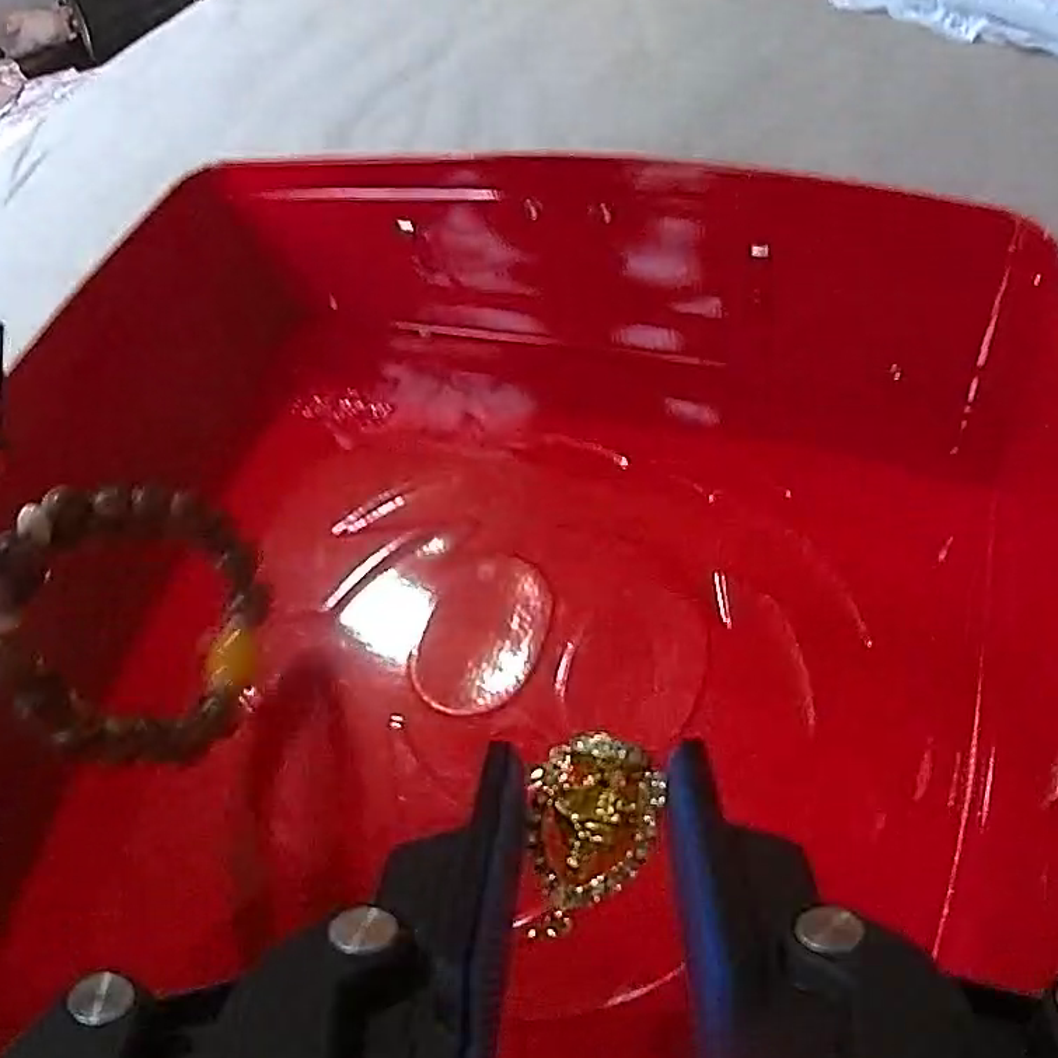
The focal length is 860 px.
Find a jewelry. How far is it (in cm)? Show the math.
Position in the image: (594, 791)
Edges: (596, 732), (596, 903)
Apparent span = 903 - 732 = 171 px
Real span ≈ 2.6 cm
Depth = focal length · real span / apparent span = 860 · 2.6 / 171 = 13.1 cm
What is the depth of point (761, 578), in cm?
20.6
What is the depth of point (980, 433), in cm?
21.4
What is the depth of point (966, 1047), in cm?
6.2
